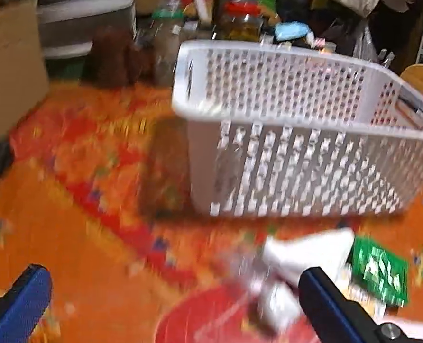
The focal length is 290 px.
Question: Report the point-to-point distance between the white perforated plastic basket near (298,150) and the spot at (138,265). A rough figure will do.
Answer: My estimate is 17 centimetres.

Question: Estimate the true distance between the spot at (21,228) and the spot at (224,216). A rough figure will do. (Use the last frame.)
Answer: Roughly 21 centimetres.

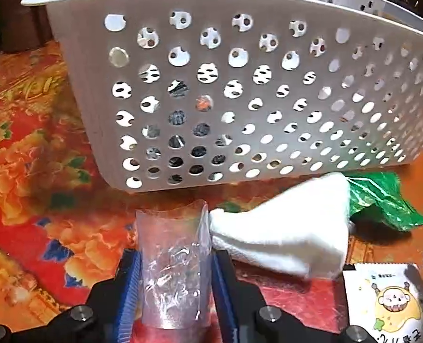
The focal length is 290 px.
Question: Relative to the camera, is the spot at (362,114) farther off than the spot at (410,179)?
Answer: no

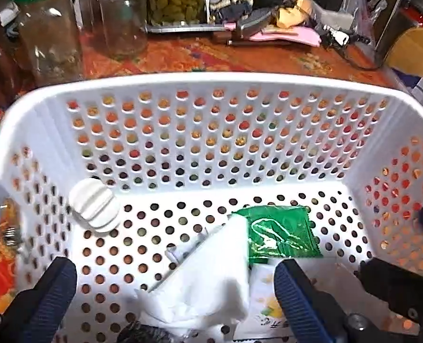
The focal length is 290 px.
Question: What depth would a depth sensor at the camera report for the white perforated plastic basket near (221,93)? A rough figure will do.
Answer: I'd estimate 19 centimetres.

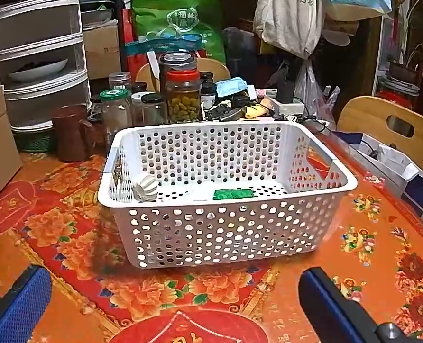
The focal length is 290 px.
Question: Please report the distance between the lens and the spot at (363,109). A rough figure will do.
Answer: The depth is 84 centimetres.

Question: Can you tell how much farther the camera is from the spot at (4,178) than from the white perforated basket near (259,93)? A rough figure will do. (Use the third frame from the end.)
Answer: The spot at (4,178) sits 5 centimetres further back.

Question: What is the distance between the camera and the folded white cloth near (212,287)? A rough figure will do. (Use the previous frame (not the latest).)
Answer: That's 18 centimetres.

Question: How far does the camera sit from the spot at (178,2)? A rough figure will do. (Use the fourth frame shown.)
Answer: I'd say 105 centimetres.

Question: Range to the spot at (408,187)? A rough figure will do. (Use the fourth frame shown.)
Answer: 62 centimetres from the camera.

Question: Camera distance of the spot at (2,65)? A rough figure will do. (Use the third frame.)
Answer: About 26 centimetres from the camera.

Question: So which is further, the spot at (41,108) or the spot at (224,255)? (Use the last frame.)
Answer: The spot at (41,108) is further.

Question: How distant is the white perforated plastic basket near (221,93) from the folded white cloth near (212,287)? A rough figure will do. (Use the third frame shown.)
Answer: approx 13 centimetres

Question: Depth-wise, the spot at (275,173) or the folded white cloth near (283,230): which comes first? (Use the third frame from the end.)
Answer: The folded white cloth near (283,230) sits closer.

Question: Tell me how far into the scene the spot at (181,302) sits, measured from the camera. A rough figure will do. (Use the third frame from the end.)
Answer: Roughly 11 centimetres from the viewpoint.

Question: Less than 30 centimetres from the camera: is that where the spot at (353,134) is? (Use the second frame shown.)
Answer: yes

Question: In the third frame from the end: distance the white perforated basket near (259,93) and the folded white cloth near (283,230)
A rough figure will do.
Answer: Somewhere around 6 centimetres.

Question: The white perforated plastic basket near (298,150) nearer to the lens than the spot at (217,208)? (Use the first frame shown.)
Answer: yes

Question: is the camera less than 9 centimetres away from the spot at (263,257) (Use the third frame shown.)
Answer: no

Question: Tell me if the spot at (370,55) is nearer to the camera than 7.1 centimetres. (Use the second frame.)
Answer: no

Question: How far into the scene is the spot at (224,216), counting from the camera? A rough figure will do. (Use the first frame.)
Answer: I'd say 30 centimetres.

